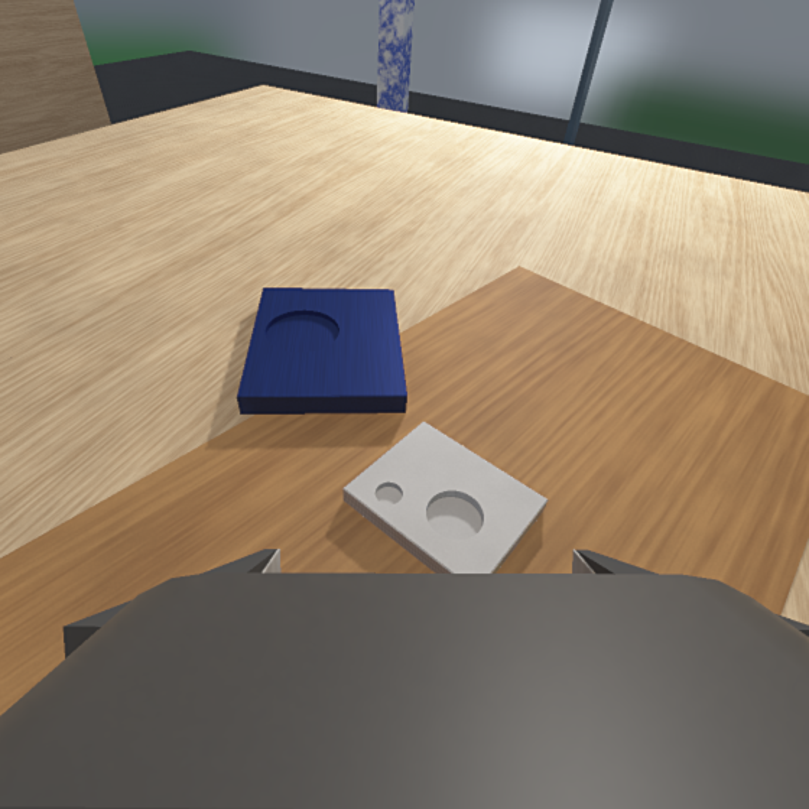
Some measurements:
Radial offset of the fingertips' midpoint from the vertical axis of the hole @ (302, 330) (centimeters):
16
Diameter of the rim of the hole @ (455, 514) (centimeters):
2
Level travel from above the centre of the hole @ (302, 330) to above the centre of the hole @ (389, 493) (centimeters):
12
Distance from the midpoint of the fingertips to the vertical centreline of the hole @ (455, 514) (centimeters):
4
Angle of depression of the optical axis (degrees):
43
